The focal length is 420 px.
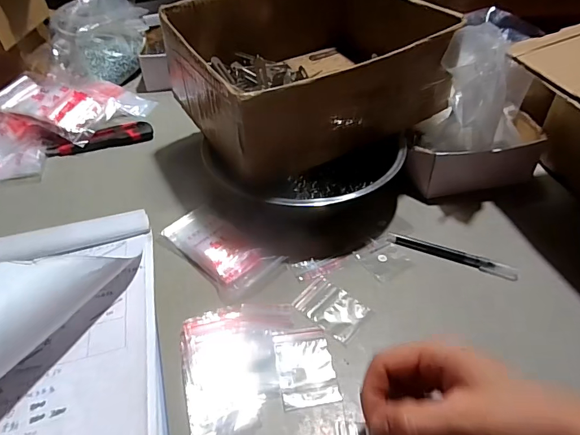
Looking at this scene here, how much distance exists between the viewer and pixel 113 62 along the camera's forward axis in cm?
75.1

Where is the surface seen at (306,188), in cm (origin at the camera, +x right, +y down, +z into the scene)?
(2.0, -3.8, 52.3)

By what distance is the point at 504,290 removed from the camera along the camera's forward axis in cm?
44.3

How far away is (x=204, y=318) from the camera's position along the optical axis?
0.402 metres

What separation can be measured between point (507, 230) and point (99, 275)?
452mm

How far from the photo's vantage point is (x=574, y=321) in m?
0.414

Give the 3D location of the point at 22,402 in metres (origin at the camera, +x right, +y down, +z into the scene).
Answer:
(-0.221, 0.152, 0.354)

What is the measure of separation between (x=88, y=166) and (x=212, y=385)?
1.287 ft

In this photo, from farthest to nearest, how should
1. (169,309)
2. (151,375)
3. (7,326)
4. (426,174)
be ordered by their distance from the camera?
(426,174), (169,309), (151,375), (7,326)

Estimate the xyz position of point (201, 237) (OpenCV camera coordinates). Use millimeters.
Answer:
(-100, 22, 472)

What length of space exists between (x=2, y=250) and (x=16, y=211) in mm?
96

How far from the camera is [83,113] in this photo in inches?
24.73

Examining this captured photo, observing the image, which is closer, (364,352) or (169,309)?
(364,352)

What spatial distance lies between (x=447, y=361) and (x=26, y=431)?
0.325m

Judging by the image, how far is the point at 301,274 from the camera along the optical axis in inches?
17.84

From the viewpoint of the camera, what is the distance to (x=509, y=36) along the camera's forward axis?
556 mm

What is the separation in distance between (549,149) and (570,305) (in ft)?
0.801

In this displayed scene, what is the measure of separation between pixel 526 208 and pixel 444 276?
191mm

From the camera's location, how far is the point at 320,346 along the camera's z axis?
1.306ft

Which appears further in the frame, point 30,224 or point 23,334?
point 30,224

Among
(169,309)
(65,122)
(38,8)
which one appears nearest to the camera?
(169,309)

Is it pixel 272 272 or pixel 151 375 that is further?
pixel 272 272

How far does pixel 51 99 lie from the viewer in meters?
0.625
